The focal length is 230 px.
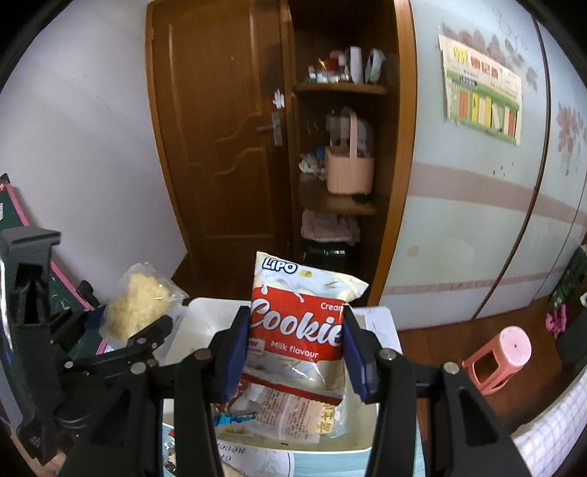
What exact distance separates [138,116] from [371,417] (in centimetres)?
158.0

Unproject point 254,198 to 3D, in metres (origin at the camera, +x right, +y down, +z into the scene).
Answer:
(-0.249, -0.339, 1.361)

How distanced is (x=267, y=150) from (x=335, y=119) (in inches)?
23.45

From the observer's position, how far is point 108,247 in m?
0.832

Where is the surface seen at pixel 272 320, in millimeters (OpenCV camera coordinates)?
(-10, 33, 107)

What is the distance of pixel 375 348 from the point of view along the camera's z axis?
7.8cm

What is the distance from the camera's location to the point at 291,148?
1.140 m

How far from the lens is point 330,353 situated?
0.322 ft

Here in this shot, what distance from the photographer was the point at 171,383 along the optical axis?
6.1 cm

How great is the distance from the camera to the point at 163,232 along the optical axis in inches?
51.88

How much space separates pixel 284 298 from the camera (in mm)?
111

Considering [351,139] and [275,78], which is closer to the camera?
[351,139]

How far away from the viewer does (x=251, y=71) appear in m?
0.892

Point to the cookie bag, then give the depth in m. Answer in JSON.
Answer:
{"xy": [297, 327], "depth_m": 0.104}

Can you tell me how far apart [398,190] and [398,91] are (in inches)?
11.98

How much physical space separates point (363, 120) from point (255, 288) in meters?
0.762

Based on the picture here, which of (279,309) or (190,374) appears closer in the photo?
(190,374)

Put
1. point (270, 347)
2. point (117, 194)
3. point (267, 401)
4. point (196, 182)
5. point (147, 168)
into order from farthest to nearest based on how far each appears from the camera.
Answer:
point (196, 182) > point (147, 168) > point (117, 194) > point (267, 401) > point (270, 347)
